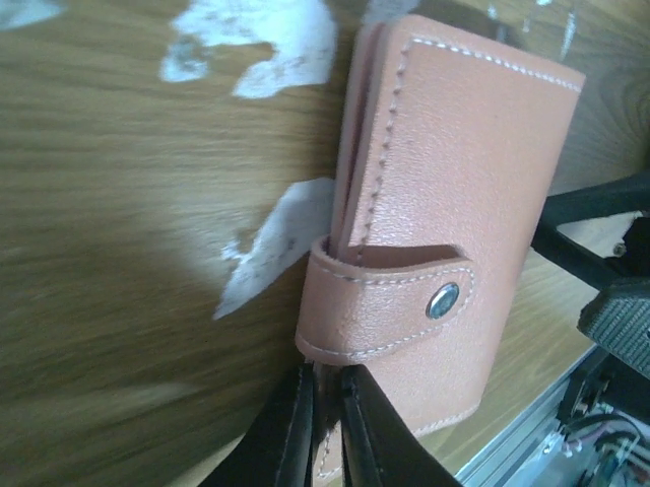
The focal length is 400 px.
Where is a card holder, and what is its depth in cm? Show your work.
Location: (457, 119)
Opposite edges: (370, 369), (478, 35)
Apparent size = √((478 − 370)² + (369 − 35)²) = 351 px
Physical size ≈ 7.0 cm
Distance = focal length × physical size ÷ apparent size = 400 × 7.0 ÷ 351 = 8.0 cm
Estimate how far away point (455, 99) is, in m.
0.072
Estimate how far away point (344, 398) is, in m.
0.078
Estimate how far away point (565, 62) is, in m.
0.137
